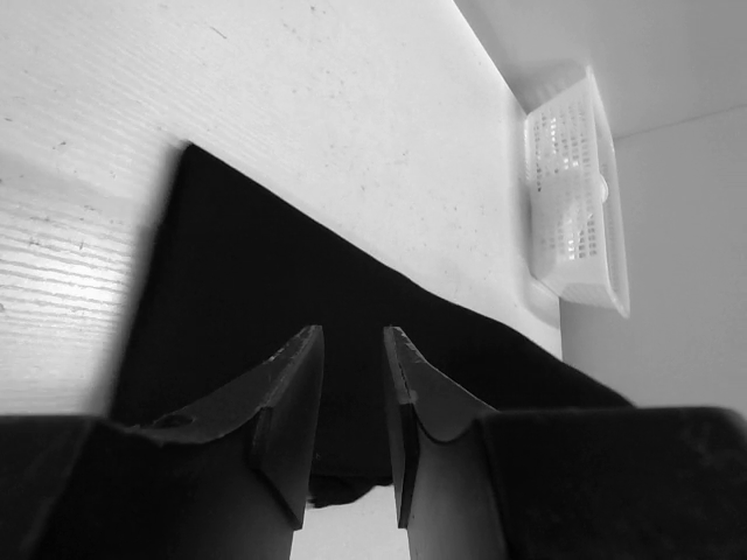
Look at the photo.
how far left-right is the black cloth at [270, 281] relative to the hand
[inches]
1.9 left

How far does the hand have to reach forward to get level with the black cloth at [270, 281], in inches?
3.2

